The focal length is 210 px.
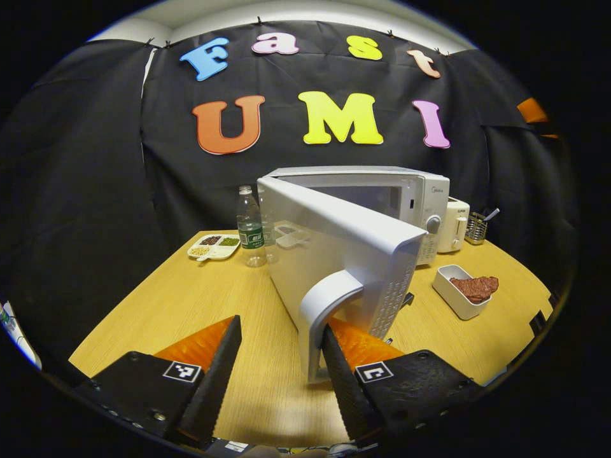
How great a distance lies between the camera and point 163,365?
5.4 cm

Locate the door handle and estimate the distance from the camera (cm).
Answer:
(324, 312), 11.0 cm

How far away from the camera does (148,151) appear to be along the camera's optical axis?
2.011 feet

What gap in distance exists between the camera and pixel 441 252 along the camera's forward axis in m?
0.513

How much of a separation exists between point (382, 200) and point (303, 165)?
1.392 feet

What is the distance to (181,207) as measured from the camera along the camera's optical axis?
74.5cm

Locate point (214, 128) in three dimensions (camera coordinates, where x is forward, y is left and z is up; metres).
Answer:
(0.671, 0.355, 0.471)

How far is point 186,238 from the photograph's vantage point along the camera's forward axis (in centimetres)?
78.8

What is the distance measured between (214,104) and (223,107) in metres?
0.051

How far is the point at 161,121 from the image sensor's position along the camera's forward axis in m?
0.590

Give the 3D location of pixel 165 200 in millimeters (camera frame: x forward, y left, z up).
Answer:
(715, 593, 143)

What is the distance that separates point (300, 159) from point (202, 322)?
2.379 feet

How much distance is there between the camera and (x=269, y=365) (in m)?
0.221

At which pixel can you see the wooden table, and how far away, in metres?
[184, 299], 0.346 metres

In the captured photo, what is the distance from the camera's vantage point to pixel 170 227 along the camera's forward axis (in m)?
0.756

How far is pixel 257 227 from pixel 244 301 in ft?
0.655

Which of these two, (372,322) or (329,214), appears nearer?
(372,322)

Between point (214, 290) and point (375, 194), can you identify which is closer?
point (214, 290)

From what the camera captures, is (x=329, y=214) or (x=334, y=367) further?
(x=329, y=214)
